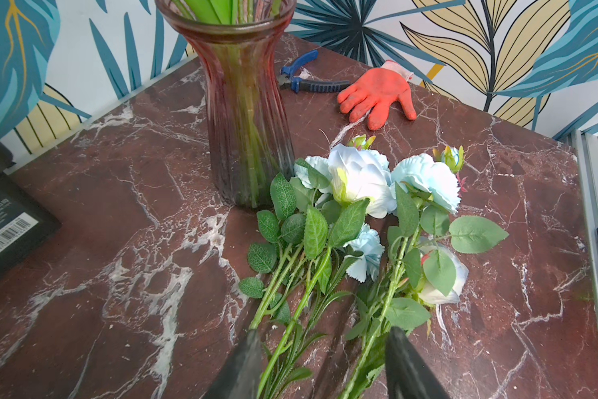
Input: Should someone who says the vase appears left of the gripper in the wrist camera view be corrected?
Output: no
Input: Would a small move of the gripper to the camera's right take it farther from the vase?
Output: yes
